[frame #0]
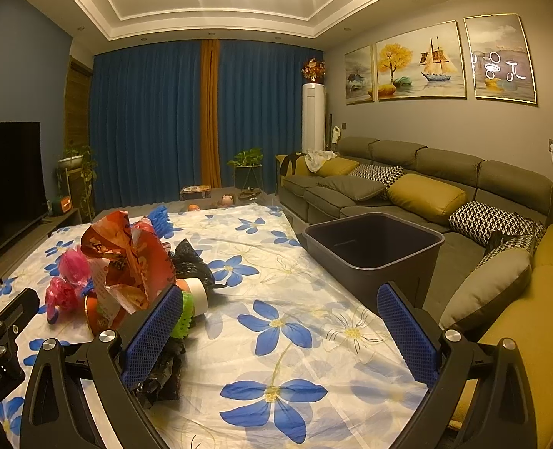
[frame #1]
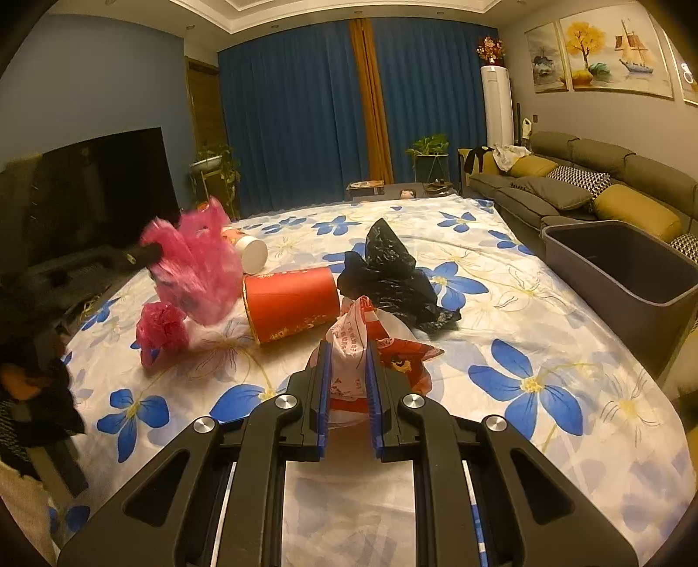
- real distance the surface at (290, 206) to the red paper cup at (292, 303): 329.0 cm
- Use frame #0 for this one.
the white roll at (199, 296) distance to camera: 30.1 cm
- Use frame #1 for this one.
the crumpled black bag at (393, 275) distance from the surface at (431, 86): 332.7 cm
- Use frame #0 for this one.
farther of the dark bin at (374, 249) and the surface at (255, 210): the surface at (255, 210)
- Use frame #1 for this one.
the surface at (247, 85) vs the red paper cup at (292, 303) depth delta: 223.5 cm
